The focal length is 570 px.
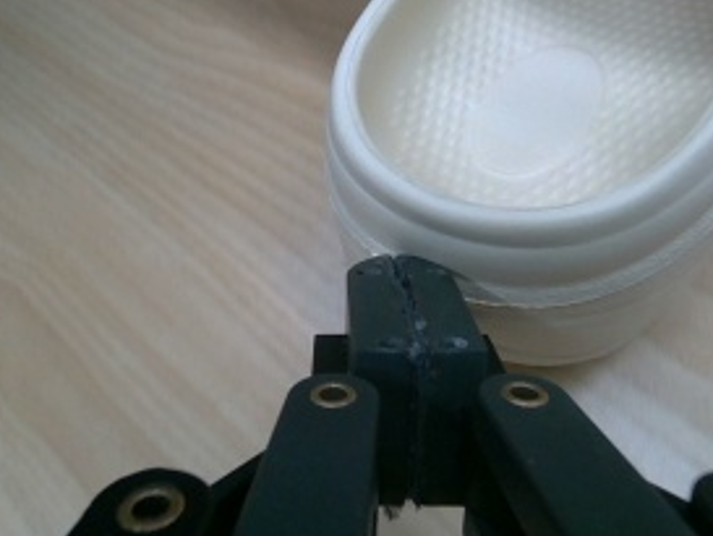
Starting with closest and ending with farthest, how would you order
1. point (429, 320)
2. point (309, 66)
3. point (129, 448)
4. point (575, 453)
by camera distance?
point (575, 453), point (429, 320), point (129, 448), point (309, 66)

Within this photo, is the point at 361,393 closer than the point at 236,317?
Yes

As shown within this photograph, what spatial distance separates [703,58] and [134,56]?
19.7cm

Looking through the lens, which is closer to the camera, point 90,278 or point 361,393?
point 361,393

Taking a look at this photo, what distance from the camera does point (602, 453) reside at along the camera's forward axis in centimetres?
6.2

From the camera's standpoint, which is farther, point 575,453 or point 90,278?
point 90,278

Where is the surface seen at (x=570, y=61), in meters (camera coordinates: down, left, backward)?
(-0.049, -0.050, -0.134)

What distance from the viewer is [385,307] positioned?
0.287 feet

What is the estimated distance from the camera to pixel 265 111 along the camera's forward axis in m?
0.20

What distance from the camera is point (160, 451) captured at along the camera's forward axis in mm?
147

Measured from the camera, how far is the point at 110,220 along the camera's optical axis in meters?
0.19

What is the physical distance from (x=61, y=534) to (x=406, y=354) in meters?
0.12

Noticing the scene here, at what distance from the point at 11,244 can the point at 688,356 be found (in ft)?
0.67

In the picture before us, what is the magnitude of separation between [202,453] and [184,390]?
0.02 m

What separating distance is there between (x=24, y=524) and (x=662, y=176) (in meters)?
0.17

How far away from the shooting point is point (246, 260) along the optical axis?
0.17m

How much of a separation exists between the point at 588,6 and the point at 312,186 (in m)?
0.09

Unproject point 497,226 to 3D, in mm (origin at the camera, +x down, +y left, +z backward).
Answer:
(-6, -21, -87)

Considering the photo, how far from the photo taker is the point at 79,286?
0.579 feet

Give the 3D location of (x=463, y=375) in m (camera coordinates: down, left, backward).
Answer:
(0.015, -0.014, -0.077)

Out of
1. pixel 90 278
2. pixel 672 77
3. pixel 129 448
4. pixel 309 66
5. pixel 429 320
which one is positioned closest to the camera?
pixel 429 320

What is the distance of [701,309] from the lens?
0.14m

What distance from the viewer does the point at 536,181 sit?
0.12 m
